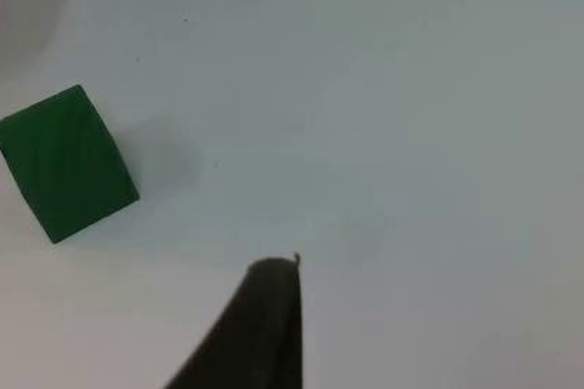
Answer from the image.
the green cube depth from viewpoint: 429mm
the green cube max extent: 68mm
